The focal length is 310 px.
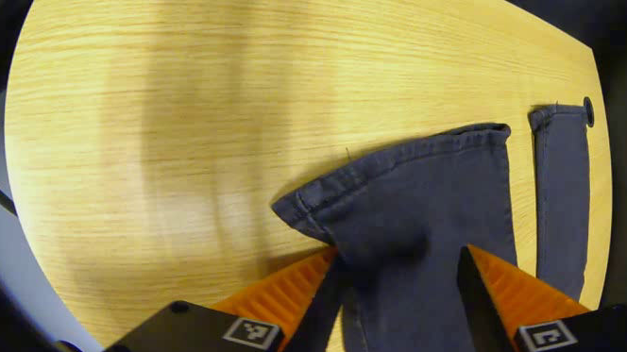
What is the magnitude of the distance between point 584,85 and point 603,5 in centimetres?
23.3

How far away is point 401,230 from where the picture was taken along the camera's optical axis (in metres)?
0.160

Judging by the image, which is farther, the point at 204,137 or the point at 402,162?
the point at 402,162

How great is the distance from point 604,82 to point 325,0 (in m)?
0.604

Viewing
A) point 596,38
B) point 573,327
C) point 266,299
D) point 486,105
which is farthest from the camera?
point 596,38

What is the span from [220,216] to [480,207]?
0.541 ft

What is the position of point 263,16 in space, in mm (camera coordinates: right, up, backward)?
(-31, 87, -132)

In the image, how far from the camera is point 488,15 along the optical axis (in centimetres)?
19.9

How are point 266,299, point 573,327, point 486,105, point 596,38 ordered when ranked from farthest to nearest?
point 596,38
point 486,105
point 266,299
point 573,327

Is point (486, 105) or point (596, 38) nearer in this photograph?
point (486, 105)

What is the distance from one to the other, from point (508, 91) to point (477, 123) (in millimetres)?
63

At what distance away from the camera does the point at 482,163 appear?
0.613ft

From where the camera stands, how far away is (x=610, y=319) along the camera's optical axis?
47 millimetres

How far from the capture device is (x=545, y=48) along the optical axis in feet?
0.805

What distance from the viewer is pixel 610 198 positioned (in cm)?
38.3

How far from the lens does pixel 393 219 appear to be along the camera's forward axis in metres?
0.158

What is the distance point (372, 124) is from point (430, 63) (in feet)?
0.222

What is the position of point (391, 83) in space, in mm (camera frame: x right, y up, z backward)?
(43, 61, -163)

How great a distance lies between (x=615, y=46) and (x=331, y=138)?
61.4 cm

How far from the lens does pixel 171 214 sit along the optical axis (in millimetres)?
123

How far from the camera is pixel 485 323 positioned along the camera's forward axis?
0.275 feet

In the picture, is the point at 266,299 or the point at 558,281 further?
the point at 558,281

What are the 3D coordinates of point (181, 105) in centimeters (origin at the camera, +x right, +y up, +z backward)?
(-6.1, 3.2, -12.3)
